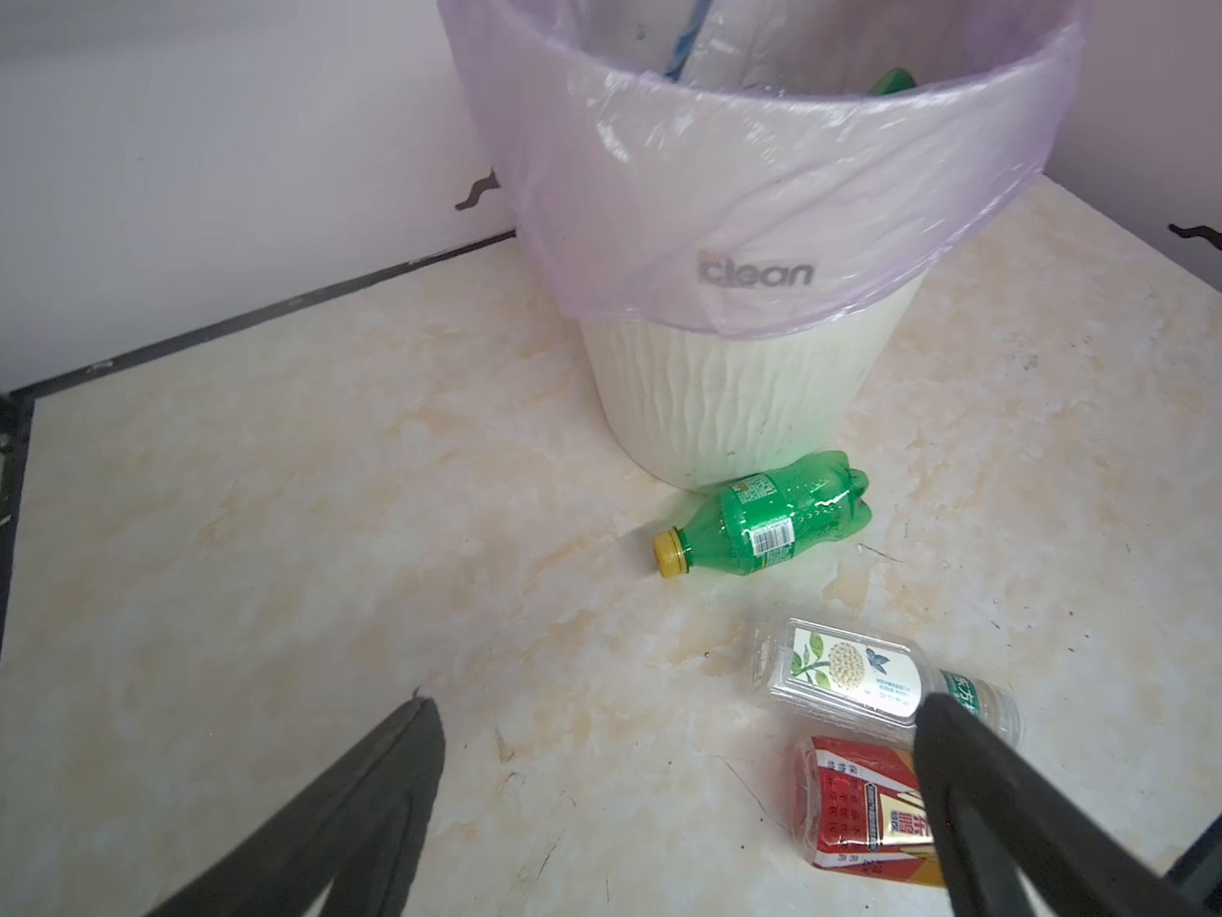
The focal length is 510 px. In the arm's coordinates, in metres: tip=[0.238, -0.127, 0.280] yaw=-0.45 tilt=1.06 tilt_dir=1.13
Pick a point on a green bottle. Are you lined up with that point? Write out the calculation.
Green bottle: pixel (772, 524)
Going straight down, the gripper lands at: (677, 785)
Offset right in the image: about 0.067 m
Offset up in the image: about 0.137 m
Image right, in the arm's axes = (cos(yaw), sin(yaw)) = (cos(-0.45), sin(-0.45)) = (0.900, -0.435)
Image up, in the arm's axes = (-sin(yaw), cos(yaw)) = (0.435, 0.900)
Move = offset right * image right + offset up * image up = 0.067 * (0.900, -0.435) + 0.137 * (0.435, 0.900) = (0.120, 0.094) m
Target = tip + move = (0.238, -0.127) + (0.120, 0.094) = (0.358, -0.033) m
Length of the move = sqrt(0.120^2 + 0.094^2) = 0.152 m
Lined up (within 0.02 m)? 0.152 >= 0.02, so no
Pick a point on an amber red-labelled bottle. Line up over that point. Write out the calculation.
Amber red-labelled bottle: pixel (860, 801)
Going straight down, the gripper lands at: (677, 785)
Offset right in the image: about 0.096 m
Offset up in the image: about -0.009 m
Image right, in the arm's axes = (cos(yaw), sin(yaw)) = (cos(-0.45), sin(-0.45)) = (0.900, -0.435)
Image up, in the arm's axes = (-sin(yaw), cos(yaw)) = (0.435, 0.900)
Move = offset right * image right + offset up * image up = 0.096 * (0.900, -0.435) + (-0.009) * (0.435, 0.900) = (0.082, -0.050) m
Target = tip + move = (0.238, -0.127) + (0.082, -0.050) = (0.320, -0.177) m
Length of the move = sqrt(0.082^2 + (-0.050)^2) = 0.096 m
Already lined up (within 0.02 m)? 0.096 >= 0.02, so no
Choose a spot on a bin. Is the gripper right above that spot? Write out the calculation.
Bin: pixel (724, 413)
Going straight down, the gripper lands at: (677, 785)
Offset right in the image: about 0.033 m
Offset up in the image: about 0.176 m
Image right, in the arm's axes = (cos(yaw), sin(yaw)) = (cos(-0.45), sin(-0.45)) = (0.900, -0.435)
Image up, in the arm's axes = (-sin(yaw), cos(yaw)) = (0.435, 0.900)
Move = offset right * image right + offset up * image up = 0.033 * (0.900, -0.435) + 0.176 * (0.435, 0.900) = (0.106, 0.144) m
Target = tip + move = (0.238, -0.127) + (0.106, 0.144) = (0.344, 0.017) m
Length of the move = sqrt(0.106^2 + 0.144^2) = 0.179 m
Lined up (within 0.02 m)? 0.179 >= 0.02, so no
